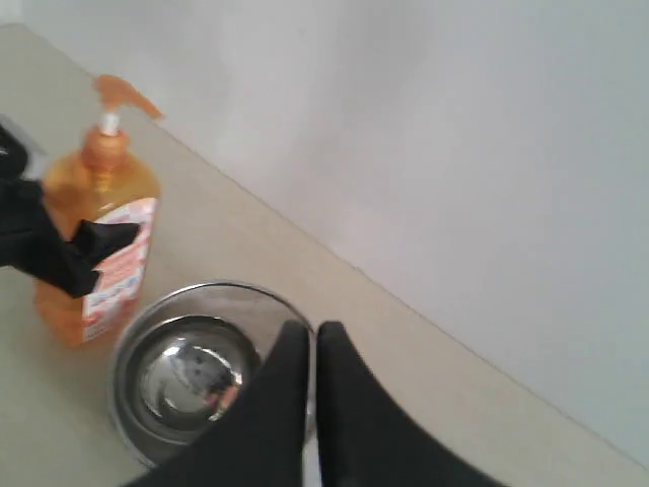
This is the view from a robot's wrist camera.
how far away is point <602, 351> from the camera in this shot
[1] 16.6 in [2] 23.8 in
[2] 23.8 in
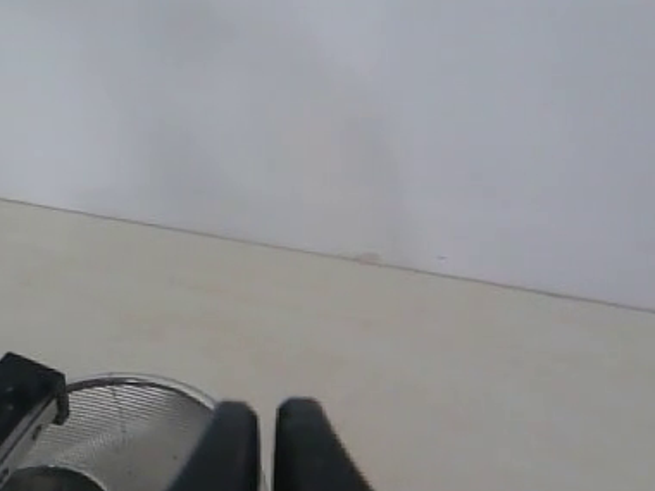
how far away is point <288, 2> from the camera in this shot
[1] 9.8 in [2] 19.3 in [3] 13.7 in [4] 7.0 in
[2] 19.3 in
